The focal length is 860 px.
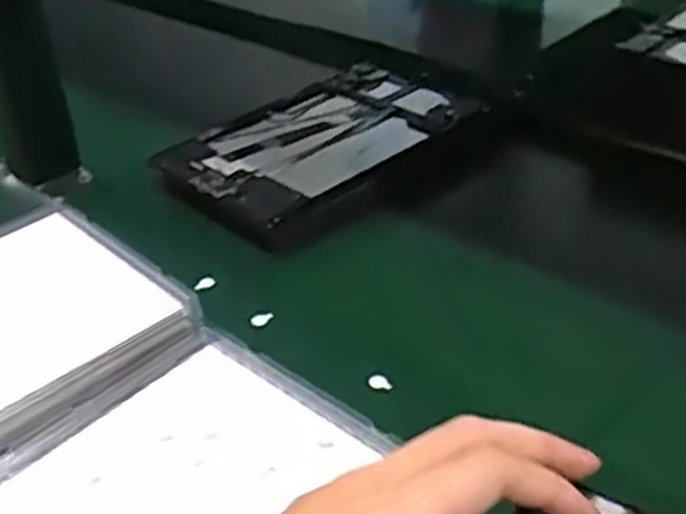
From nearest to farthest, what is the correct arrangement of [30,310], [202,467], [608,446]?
[202,467] < [608,446] < [30,310]

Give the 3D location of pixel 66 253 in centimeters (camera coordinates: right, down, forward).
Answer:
(-18.9, -0.2, 58.1)

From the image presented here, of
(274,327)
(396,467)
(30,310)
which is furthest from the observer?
(30,310)

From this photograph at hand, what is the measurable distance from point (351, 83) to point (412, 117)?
0.082m

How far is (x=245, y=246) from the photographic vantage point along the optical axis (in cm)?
57.3

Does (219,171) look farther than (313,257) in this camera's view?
Yes

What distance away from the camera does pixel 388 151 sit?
658mm

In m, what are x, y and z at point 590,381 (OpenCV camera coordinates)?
(0.135, 0.068, 0.482)

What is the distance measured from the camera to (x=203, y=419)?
0.430m

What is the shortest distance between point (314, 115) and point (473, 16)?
0.555 meters

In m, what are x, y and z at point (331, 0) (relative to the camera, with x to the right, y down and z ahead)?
(-0.021, -0.460, 1.549)

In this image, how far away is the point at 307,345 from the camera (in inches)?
19.83

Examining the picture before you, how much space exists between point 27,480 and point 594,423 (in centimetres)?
28.8

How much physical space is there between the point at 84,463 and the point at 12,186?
337 millimetres

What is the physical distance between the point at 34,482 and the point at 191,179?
0.277 m

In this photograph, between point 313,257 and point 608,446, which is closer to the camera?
point 608,446

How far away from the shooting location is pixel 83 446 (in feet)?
1.361

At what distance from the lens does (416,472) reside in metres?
0.276

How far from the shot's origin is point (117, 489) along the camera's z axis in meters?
0.397

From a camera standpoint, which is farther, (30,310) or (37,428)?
(30,310)

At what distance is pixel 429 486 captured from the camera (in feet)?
0.885

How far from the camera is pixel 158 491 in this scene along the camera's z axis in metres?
0.396

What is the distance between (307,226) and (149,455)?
0.714 feet
